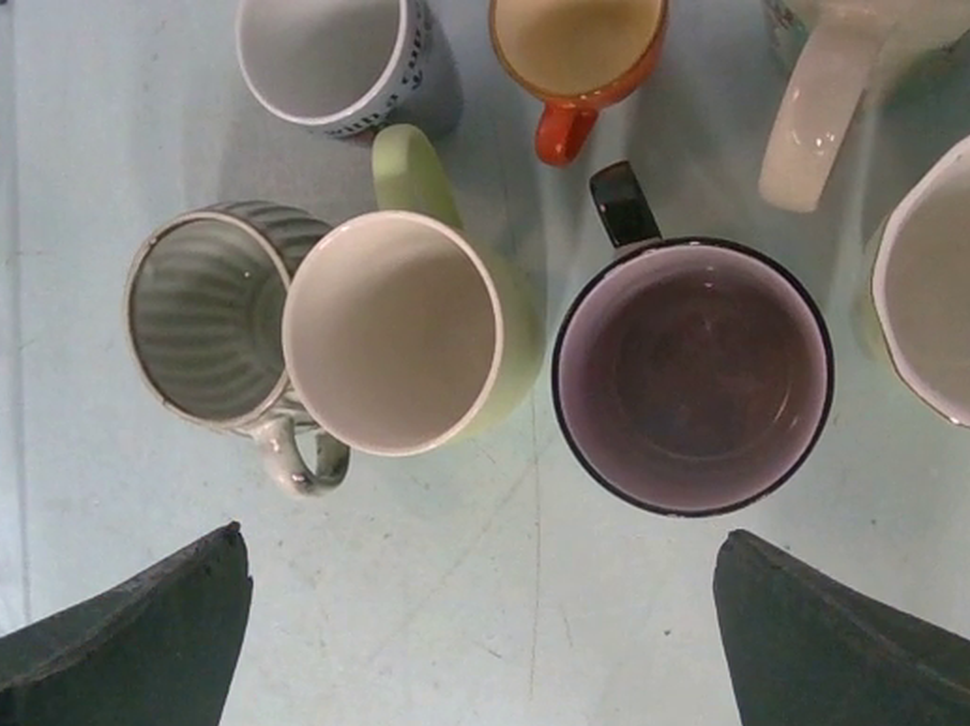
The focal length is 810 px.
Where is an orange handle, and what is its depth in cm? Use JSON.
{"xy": [567, 122], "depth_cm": 29.6}
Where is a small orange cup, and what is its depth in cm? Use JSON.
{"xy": [573, 45], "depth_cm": 29.3}
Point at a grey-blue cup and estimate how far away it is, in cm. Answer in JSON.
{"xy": [214, 267], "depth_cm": 36.2}
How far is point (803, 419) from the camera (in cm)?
26.4
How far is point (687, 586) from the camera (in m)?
0.352
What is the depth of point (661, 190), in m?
0.336
